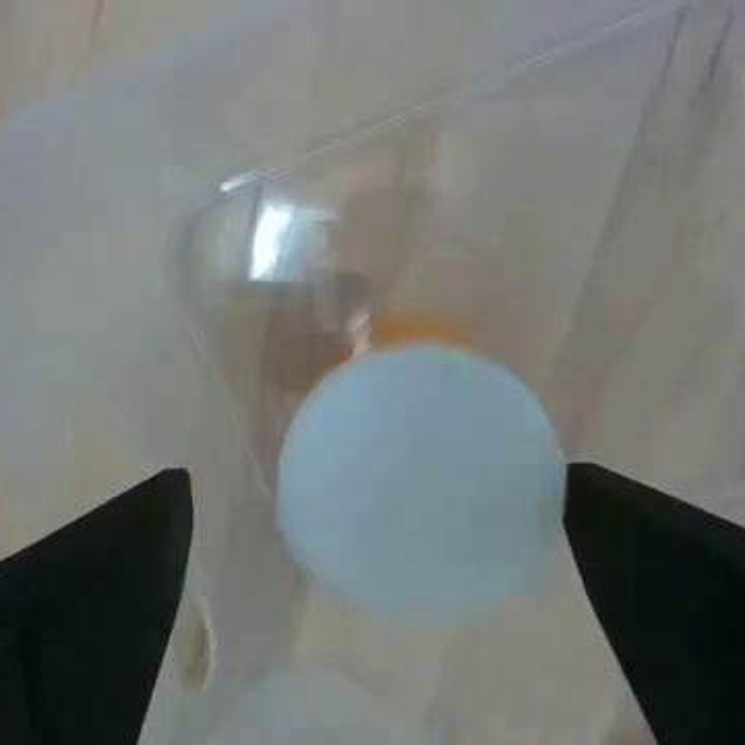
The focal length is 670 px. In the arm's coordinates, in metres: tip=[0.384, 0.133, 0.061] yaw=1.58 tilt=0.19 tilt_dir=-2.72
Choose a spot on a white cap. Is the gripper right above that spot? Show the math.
White cap: at (421, 487)
Going straight down, the gripper lands at: (374, 495)
Error right in the image ~ 0.006 m
Error up in the image ~ 0.007 m
Image right, in the arm's axes = (cos(yaw), sin(yaw)) = (cos(1.58), sin(1.58)) = (-0.009, 1.000)
Image up, in the arm's axes = (-sin(yaw), cos(yaw)) = (-1.000, -0.009)
Move = error right * image right + error up * image up = 0.006 * (-0.009, 1.000) + 0.007 * (-1.000, -0.009) = (-0.007, 0.006) m
Target = tip + move = (0.384, 0.133) + (-0.007, 0.006) = (0.377, 0.139) m
Distance to move = sqrt((-0.007)**2 + 0.006**2) = 0.009 m
Lined up (within 0.02 m)? 0.009 < 0.02, so yes
